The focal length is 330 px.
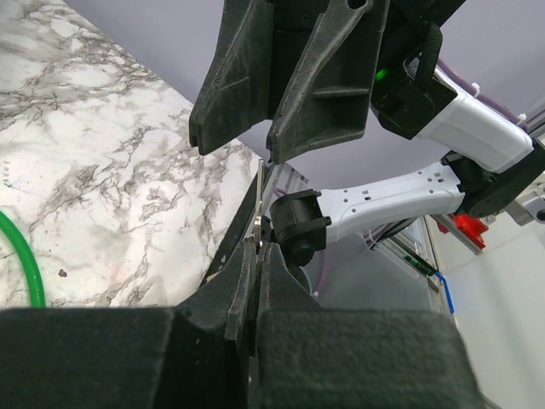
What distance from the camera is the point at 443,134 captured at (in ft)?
1.128

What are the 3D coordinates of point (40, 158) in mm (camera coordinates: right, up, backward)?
(-296, 64, -416)

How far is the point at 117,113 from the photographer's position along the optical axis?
0.547 m

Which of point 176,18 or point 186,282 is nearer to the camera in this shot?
point 186,282

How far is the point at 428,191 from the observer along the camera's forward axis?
0.446m

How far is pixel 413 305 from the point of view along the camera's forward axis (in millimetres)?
768

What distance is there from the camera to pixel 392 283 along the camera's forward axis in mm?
768

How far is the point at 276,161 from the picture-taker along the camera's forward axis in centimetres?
12.9

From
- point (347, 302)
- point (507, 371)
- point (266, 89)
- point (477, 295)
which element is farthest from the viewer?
point (477, 295)

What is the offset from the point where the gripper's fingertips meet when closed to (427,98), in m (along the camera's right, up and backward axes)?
(0.133, 0.111, -0.127)

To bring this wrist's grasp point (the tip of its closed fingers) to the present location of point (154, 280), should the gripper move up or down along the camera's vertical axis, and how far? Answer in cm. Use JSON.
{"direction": "down", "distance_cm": 7.1}

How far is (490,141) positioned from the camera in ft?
1.204

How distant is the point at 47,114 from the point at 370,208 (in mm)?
464

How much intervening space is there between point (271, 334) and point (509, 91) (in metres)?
0.731

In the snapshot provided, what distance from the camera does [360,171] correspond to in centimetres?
75.2

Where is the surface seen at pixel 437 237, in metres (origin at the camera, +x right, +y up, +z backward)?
(1.122, -0.199, -2.302)

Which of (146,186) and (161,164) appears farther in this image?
(161,164)

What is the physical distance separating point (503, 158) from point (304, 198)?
0.808 ft

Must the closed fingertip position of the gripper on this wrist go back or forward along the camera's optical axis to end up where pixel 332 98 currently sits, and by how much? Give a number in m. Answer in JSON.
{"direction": "forward", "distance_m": 0.019}

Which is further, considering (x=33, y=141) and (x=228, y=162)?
(x=228, y=162)

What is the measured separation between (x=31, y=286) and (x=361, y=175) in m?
0.634

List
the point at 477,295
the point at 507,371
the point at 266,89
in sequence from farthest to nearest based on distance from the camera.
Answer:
the point at 477,295 → the point at 507,371 → the point at 266,89

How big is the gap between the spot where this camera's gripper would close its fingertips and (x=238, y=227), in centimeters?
42.1

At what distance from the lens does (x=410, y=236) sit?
99.7 cm

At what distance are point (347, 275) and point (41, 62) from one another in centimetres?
64.3

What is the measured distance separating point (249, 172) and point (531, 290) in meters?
2.005

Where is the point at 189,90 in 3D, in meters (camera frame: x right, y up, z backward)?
(-0.183, 0.250, -0.707)
